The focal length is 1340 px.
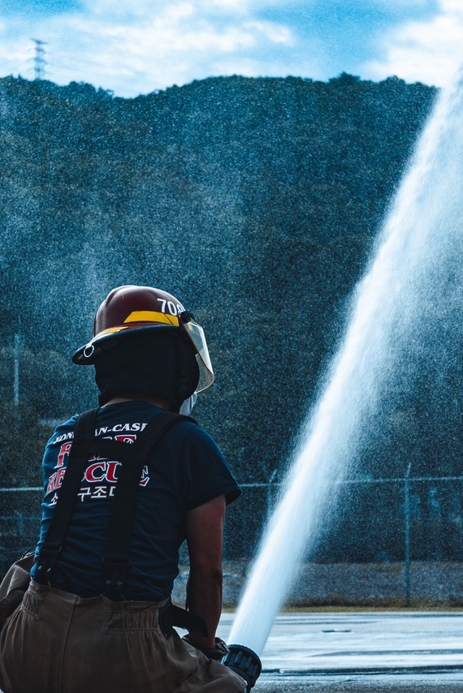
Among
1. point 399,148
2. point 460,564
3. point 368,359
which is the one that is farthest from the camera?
point 399,148

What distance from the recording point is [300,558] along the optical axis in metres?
7.15

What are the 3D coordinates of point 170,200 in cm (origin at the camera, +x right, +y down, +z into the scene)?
(-326, -785, 7244)

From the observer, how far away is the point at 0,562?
2028 centimetres

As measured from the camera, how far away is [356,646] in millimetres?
10081

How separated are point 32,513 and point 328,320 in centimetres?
2460

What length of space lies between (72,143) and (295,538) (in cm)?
7317

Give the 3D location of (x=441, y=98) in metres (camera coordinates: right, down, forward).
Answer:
(1.59, -1.87, 10.16)

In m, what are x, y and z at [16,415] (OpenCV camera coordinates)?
(-6.83, 2.19, 42.60)

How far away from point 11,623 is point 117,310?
82 centimetres

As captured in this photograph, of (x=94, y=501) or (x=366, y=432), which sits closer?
(x=94, y=501)

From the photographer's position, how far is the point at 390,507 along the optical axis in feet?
112

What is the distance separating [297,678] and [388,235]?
3378mm

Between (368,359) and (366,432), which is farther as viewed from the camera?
(366,432)

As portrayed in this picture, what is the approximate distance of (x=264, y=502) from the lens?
30785 millimetres

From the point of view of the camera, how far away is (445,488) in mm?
36536

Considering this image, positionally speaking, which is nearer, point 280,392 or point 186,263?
point 280,392

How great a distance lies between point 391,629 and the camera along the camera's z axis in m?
12.9

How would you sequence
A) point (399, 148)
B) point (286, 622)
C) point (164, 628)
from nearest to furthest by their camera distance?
point (164, 628)
point (286, 622)
point (399, 148)

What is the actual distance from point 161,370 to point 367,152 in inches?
2993

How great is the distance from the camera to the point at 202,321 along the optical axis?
170 ft

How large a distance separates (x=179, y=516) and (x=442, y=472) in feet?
135

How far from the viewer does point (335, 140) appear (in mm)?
79825
